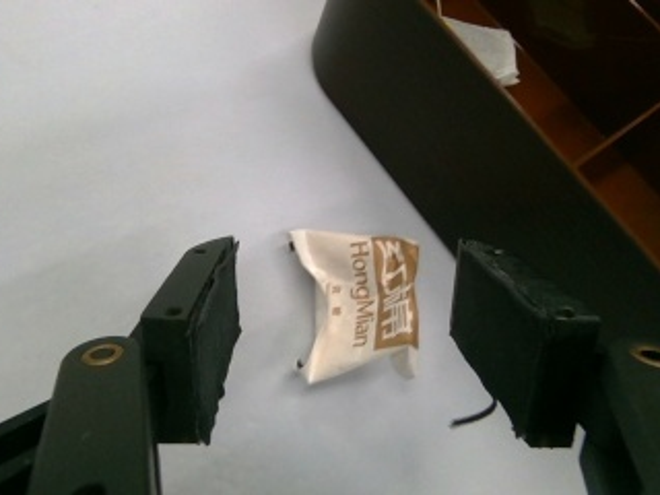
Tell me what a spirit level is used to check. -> whether a surface is level or plumb
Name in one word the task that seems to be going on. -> Grasping
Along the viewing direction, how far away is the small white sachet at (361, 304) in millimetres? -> 148mm
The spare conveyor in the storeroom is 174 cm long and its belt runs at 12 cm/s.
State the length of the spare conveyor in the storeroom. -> The spare conveyor is 174 cm long.
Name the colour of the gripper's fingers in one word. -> Black
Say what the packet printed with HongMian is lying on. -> a plain white surface
